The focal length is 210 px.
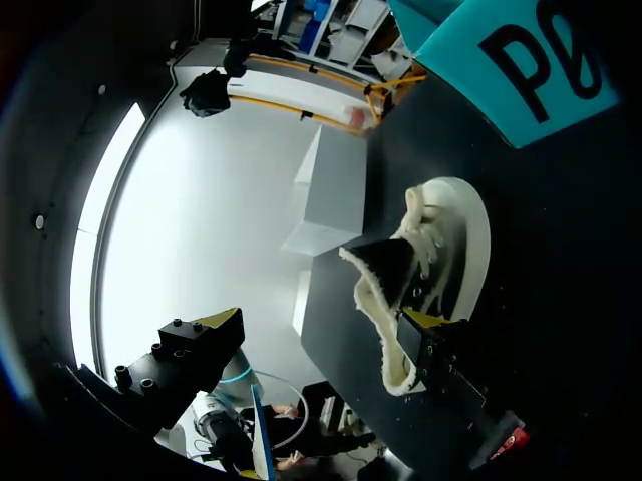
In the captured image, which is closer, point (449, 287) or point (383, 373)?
point (449, 287)

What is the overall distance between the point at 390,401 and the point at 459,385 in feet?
0.932

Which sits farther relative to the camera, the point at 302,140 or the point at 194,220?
the point at 302,140

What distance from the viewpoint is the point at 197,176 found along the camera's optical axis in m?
1.536

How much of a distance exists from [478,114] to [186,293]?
6.182ft

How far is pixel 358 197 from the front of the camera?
50.2 centimetres

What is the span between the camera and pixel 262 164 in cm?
172.1

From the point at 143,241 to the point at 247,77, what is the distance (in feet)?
6.058

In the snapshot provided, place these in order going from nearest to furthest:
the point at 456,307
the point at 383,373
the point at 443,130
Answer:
the point at 456,307 < the point at 383,373 < the point at 443,130

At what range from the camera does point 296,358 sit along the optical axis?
5.246 ft

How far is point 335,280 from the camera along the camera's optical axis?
1.905 ft

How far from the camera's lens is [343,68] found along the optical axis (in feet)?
5.594

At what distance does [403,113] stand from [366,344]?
18.99 inches

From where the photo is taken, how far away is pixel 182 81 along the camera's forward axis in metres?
1.497

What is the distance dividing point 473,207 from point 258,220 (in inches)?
64.19

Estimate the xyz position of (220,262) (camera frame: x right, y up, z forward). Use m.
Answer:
(-0.801, -0.187, 1.527)

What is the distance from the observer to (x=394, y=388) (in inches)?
7.54

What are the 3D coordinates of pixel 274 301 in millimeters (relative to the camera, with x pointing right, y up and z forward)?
(-383, -503, 1618)

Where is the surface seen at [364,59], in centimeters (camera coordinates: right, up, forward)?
(49.0, 207.3, 177.5)

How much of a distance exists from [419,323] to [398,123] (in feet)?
1.470

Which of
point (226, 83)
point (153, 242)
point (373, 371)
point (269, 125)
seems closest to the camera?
point (373, 371)

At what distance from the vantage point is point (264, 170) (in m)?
1.720

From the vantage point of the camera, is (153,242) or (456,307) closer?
(456,307)
